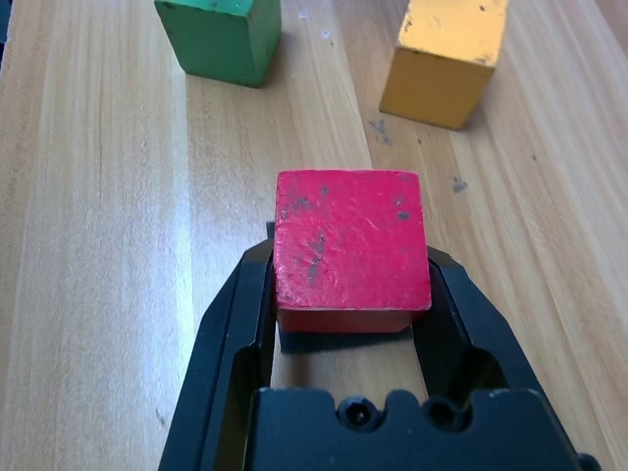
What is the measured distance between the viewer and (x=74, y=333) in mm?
147

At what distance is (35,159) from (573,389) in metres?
0.240

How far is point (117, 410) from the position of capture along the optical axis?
137mm

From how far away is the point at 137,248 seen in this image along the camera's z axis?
16.0cm

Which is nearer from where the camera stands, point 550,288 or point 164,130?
point 550,288

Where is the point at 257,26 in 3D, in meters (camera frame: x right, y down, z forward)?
(-0.022, -0.091, 0.167)

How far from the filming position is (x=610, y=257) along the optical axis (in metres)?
0.156

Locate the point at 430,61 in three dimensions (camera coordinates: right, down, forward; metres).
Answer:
(0.048, -0.069, 0.153)

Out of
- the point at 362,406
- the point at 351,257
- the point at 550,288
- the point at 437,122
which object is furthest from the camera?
the point at 437,122

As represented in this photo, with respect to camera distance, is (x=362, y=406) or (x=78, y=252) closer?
(x=362, y=406)

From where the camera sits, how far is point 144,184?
0.558 feet

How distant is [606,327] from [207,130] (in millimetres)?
184

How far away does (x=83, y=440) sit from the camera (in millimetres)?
133

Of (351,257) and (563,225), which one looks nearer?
(351,257)

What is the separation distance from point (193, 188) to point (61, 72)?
9.8cm

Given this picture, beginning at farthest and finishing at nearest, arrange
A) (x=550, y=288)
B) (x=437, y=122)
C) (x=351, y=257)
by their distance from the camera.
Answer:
(x=437, y=122) > (x=550, y=288) > (x=351, y=257)

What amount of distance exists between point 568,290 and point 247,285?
0.428 ft

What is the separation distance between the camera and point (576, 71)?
0.192m

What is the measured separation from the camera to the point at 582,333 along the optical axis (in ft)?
0.473

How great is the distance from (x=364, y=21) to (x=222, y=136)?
10.3cm

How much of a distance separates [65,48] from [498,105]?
0.725 feet

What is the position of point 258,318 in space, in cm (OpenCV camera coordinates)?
(-1.1, 1.8, 8.5)

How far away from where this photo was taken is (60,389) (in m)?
0.140
